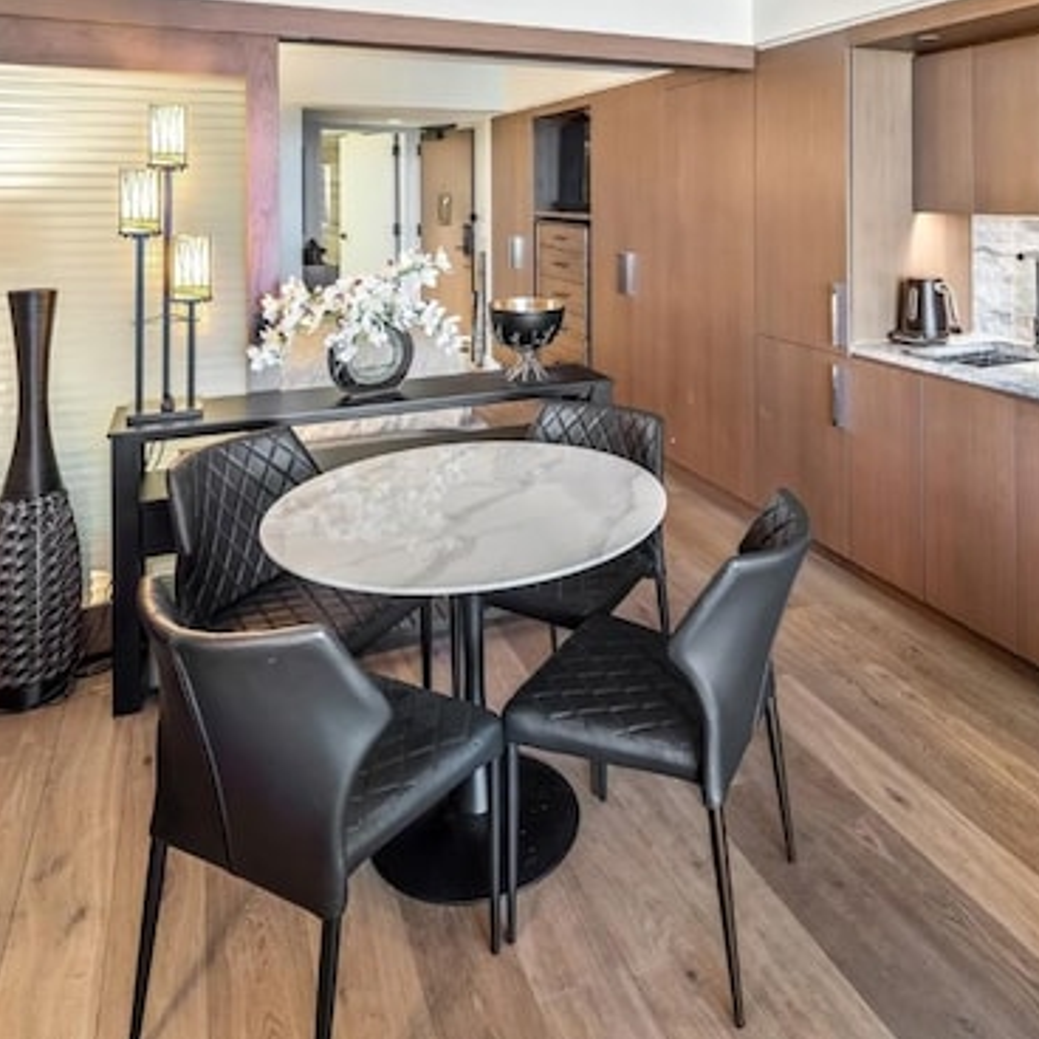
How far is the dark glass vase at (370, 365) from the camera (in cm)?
325.0
